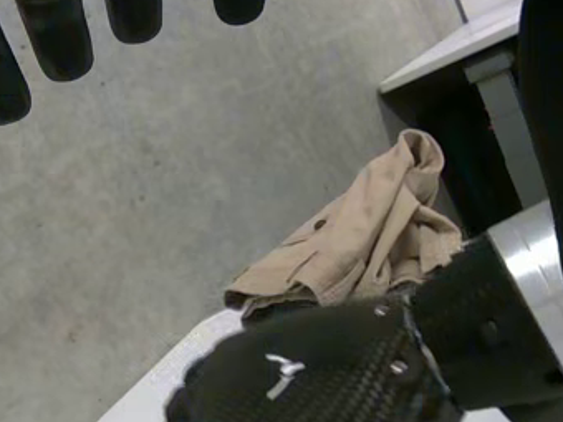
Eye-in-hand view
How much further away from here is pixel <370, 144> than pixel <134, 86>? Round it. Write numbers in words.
Sixty-four centimetres.

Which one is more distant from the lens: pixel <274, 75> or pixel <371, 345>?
Pixel <274, 75>.

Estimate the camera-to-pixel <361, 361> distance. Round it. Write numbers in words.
Twenty-three centimetres.

